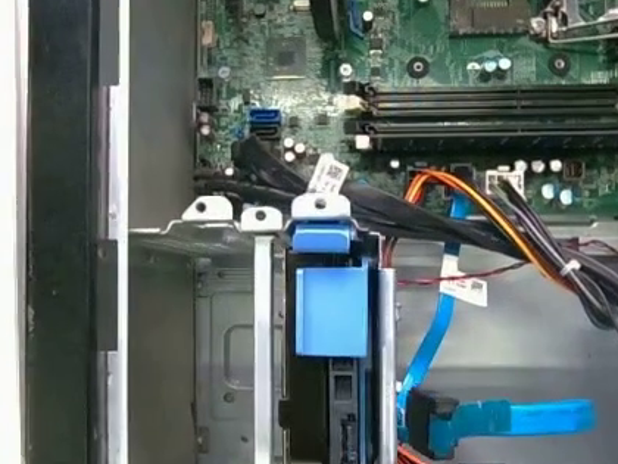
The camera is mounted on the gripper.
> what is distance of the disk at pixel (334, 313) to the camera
17.3cm
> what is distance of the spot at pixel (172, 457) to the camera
27.1cm
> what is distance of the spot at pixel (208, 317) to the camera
33.5cm
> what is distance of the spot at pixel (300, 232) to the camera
17.2cm
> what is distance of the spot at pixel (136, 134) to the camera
22.7cm
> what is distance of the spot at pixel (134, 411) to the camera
22.2cm
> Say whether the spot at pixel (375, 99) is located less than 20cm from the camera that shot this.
nope
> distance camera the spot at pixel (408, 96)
31.4cm
